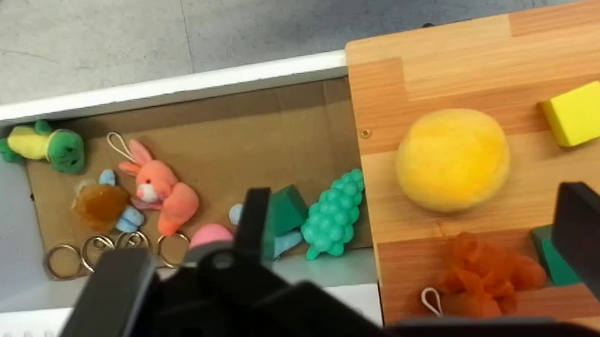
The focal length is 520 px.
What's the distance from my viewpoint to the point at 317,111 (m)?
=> 0.442 meters
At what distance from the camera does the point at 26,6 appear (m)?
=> 1.039 meters
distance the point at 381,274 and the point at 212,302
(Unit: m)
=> 0.265 meters
